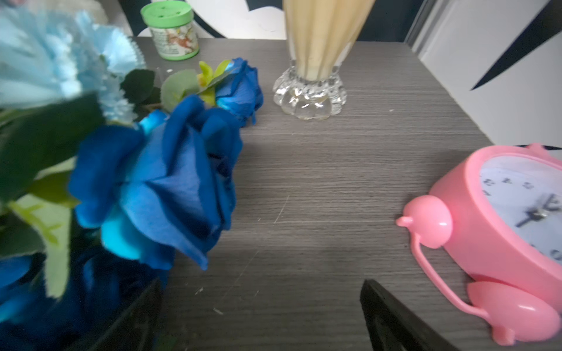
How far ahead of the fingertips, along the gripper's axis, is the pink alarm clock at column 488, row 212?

Approximately 3.7 cm.

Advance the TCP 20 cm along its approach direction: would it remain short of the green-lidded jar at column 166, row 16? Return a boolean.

True

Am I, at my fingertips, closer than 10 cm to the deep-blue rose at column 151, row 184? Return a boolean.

True

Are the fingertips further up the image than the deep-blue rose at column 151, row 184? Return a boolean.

False.

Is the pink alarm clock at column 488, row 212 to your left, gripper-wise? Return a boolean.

False

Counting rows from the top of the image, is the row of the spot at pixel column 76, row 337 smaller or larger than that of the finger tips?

The row number is larger for the spot at pixel column 76, row 337.

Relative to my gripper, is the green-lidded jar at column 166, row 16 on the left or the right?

Left, no doubt.

